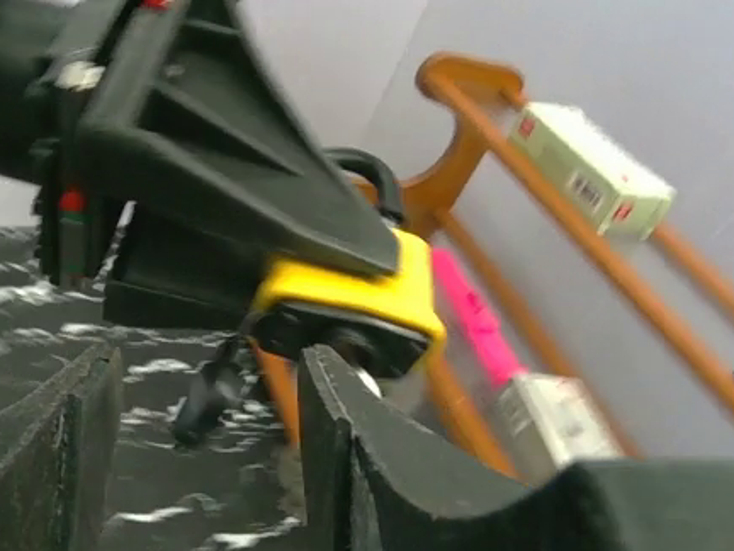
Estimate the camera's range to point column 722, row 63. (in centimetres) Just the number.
65.0
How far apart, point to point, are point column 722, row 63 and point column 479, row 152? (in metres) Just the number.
0.202
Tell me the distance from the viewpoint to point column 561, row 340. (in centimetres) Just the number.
70.2
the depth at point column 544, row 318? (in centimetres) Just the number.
71.7
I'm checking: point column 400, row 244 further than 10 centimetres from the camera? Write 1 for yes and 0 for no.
1
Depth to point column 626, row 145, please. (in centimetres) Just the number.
71.4
